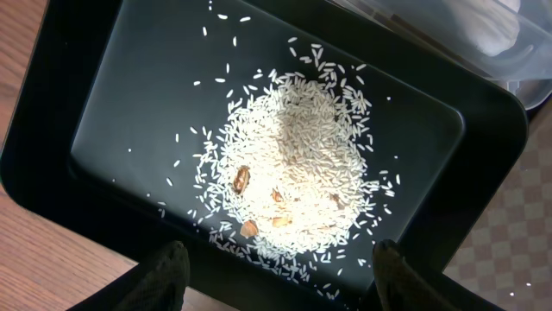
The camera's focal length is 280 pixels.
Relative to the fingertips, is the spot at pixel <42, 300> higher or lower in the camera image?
lower
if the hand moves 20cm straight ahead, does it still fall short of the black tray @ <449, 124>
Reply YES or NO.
NO
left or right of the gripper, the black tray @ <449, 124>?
right
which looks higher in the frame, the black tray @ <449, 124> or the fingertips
the black tray @ <449, 124>
